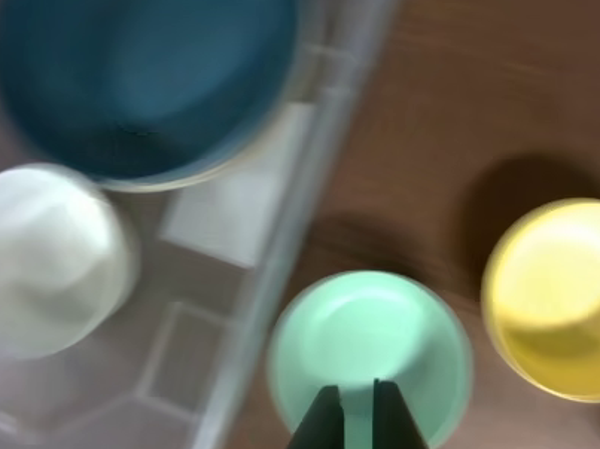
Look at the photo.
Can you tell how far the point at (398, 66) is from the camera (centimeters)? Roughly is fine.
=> 35 cm
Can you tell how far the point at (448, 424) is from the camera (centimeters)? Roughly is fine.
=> 28 cm
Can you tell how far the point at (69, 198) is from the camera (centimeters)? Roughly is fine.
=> 36 cm
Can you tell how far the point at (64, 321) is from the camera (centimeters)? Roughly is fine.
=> 35 cm
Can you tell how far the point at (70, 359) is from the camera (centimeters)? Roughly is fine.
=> 37 cm
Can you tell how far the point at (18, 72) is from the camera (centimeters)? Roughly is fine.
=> 32 cm
